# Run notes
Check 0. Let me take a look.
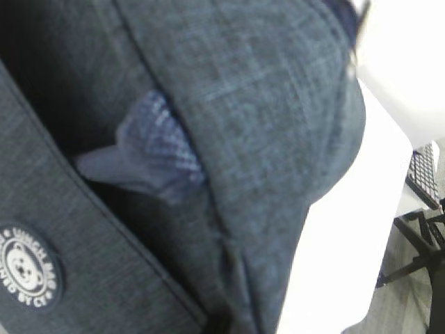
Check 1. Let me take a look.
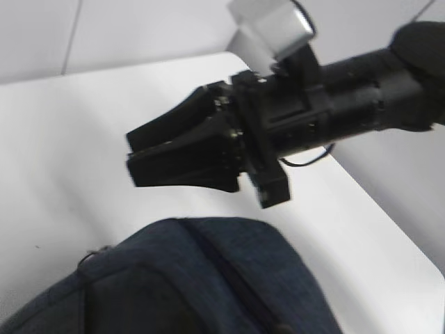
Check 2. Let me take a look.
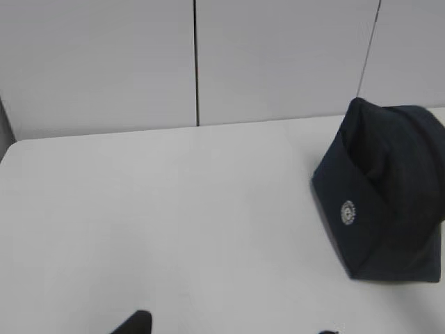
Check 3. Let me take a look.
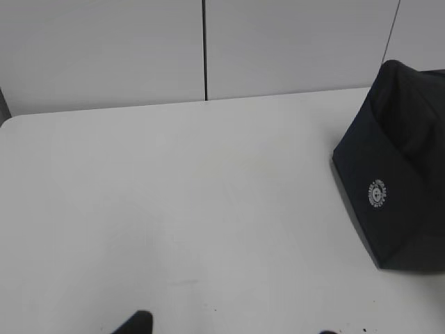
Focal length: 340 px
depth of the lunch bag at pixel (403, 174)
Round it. 0.38 metres
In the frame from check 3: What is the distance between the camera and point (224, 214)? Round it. 0.49 metres
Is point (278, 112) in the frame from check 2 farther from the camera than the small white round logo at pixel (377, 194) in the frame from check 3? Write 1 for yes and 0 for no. 1
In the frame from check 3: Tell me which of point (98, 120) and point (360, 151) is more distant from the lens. point (98, 120)
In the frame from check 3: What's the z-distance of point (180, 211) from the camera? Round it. 0.49 metres
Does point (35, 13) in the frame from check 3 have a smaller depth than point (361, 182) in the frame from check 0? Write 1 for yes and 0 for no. 0
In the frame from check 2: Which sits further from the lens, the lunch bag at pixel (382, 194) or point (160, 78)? point (160, 78)
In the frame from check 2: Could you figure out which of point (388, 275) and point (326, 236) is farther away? point (326, 236)
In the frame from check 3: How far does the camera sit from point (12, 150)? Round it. 0.60 metres
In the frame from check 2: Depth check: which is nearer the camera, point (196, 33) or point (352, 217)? point (352, 217)
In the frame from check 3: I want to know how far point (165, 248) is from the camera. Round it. 0.44 metres
